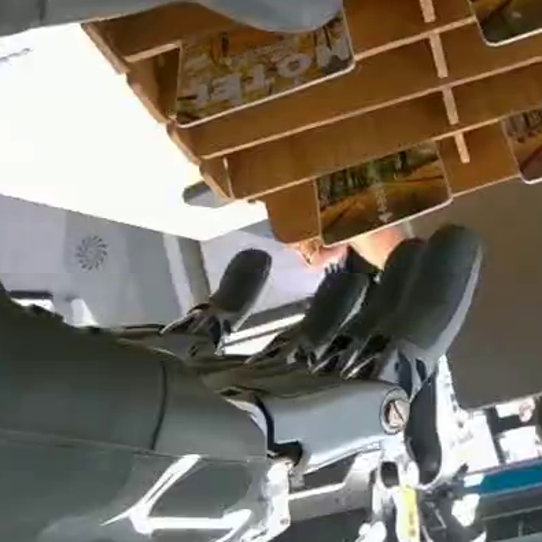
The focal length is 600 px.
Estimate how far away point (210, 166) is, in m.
0.246
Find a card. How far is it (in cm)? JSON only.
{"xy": [389, 188], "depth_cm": 24.2}
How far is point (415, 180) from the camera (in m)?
0.239
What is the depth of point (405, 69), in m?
0.228
